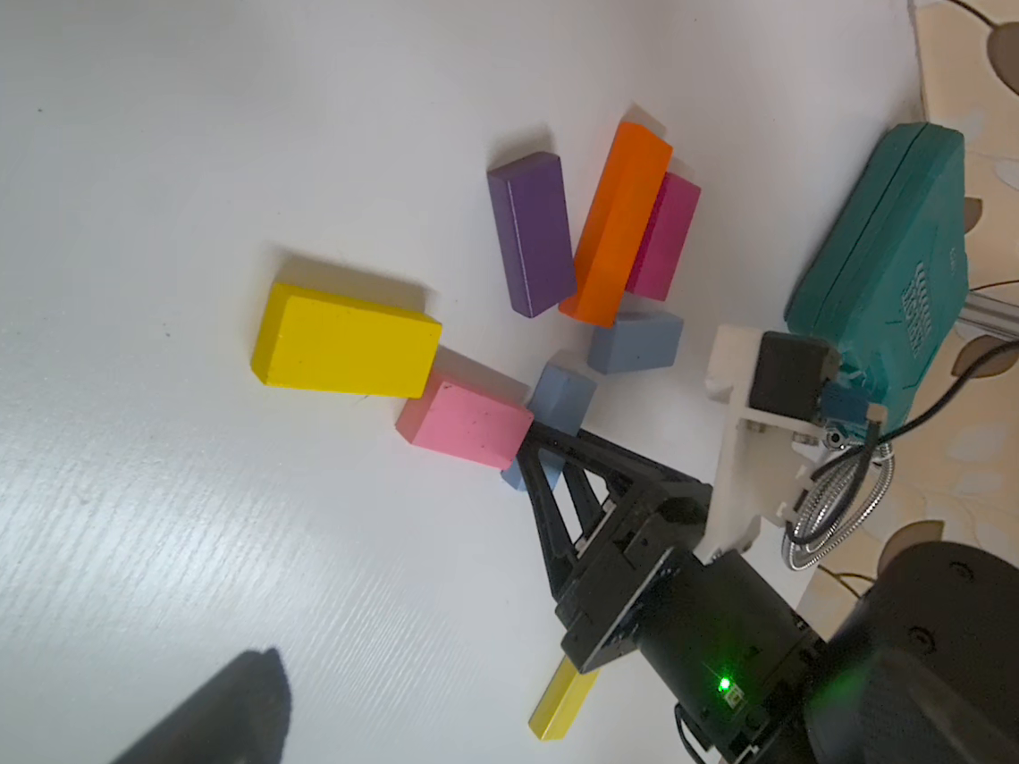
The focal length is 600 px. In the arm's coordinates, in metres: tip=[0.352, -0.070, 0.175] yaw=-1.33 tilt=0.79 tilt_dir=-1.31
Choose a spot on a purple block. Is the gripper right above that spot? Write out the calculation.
Purple block: pixel (526, 188)
Spot straight below the gripper: (230, 349)
Offset right in the picture ≈ 0.113 m
Offset up in the picture ≈ 0.034 m
Picture right, in the arm's axes = (cos(yaw), sin(yaw)) = (cos(-1.33), sin(-1.33)) = (0.238, -0.971)
Picture up, in the arm's axes = (-sin(yaw), cos(yaw)) = (0.971, 0.238)
Move = offset right · picture right + offset up · picture up = 0.113 · (0.238, -0.971) + 0.034 · (0.971, 0.238) = (0.060, -0.102) m
New position = tip + move = (0.352, -0.070) + (0.060, -0.102) = (0.412, -0.172) m
Length of the move = √(0.060² + (-0.102)²) = 0.118 m
Lined up (within 0.02 m)? 0.118 ≥ 0.02, so no
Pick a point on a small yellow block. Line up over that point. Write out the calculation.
Small yellow block: pixel (330, 344)
Spot straight below the gripper: (230, 349)
Offset right in the picture ≈ 0.026 m
Offset up in the picture ≈ -0.002 m
Picture right, in the arm's axes = (cos(yaw), sin(yaw)) = (cos(-1.33), sin(-1.33)) = (0.238, -0.971)
Picture up, in the arm's axes = (-sin(yaw), cos(yaw)) = (0.971, 0.238)
Move = offset right · picture right + offset up · picture up = 0.026 · (0.238, -0.971) + (-0.002) · (0.971, 0.238) = (0.004, -0.026) m
New position = tip + move = (0.352, -0.070) + (0.004, -0.026) = (0.356, -0.096) m
Length of the move = √(0.004² + (-0.026)²) = 0.026 m
Lined up already (within 0.02 m)? 0.026 ≥ 0.02, so no
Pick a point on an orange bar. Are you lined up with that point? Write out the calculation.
Orange bar: pixel (640, 158)
Spot straight below the gripper: (230, 349)
Offset right in the picture ≈ 0.179 m
Offset up in the picture ≈ 0.037 m
Picture right, in the arm's axes = (cos(yaw), sin(yaw)) = (cos(-1.33), sin(-1.33)) = (0.238, -0.971)
Picture up, in the arm's axes = (-sin(yaw), cos(yaw)) = (0.971, 0.238)
Move = offset right · picture right + offset up · picture up = 0.179 · (0.238, -0.971) + 0.037 · (0.971, 0.238) = (0.079, -0.165) m
New position = tip + move = (0.352, -0.070) + (0.079, -0.165) = (0.431, -0.235) m
Length of the move = √(0.079² + (-0.165)²) = 0.183 m
Lined up (within 0.02 m)? 0.183 ≥ 0.02, so no
